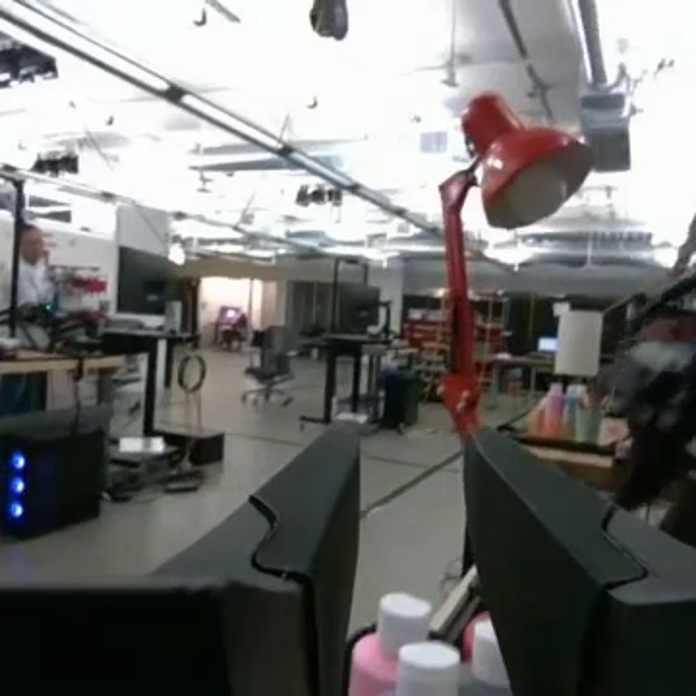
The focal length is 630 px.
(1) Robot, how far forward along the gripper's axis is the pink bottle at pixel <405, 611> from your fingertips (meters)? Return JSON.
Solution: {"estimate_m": 0.162}
